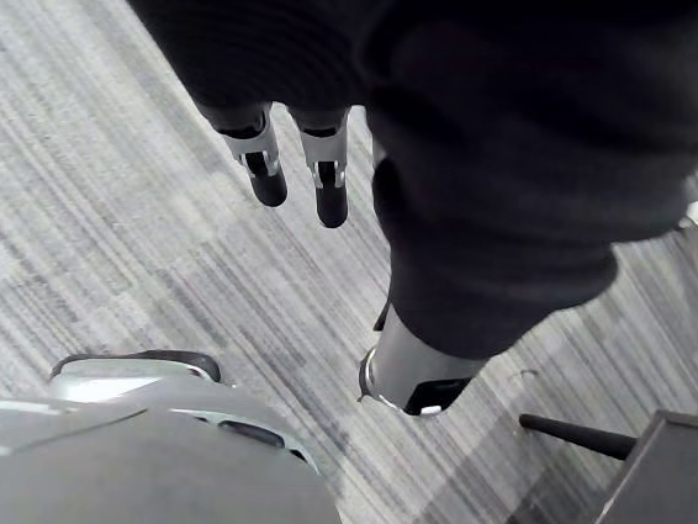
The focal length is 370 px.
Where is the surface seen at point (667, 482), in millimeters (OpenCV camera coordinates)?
(373, 259, 406)

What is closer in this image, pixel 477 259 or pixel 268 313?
pixel 477 259

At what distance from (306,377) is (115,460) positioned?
1.561 feet

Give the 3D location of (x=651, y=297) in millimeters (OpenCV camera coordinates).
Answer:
(735, 87, 861)

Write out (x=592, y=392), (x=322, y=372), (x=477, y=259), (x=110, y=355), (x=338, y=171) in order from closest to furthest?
(x=477, y=259)
(x=338, y=171)
(x=110, y=355)
(x=322, y=372)
(x=592, y=392)

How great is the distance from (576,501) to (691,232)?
744mm

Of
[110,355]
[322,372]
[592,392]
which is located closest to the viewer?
[110,355]

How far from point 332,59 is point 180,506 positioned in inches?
5.35

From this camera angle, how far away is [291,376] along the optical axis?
22.90 inches

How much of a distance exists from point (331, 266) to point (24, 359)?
410 millimetres

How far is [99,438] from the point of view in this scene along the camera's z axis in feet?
0.450

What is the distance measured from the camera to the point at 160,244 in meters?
0.543

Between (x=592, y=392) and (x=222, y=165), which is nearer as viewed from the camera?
(x=222, y=165)

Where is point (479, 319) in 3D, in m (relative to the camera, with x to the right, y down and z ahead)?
(0.026, 0.012, 0.072)

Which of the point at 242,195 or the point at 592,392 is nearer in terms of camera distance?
the point at 242,195

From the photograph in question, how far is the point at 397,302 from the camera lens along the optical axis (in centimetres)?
8.6

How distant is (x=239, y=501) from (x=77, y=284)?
0.488 metres

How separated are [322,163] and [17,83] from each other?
575 millimetres

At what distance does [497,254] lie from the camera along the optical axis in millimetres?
61

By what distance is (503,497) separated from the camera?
68.2cm

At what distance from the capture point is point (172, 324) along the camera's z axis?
53.6 centimetres

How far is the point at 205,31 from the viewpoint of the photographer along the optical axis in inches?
2.95

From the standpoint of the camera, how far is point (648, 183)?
0.151 ft
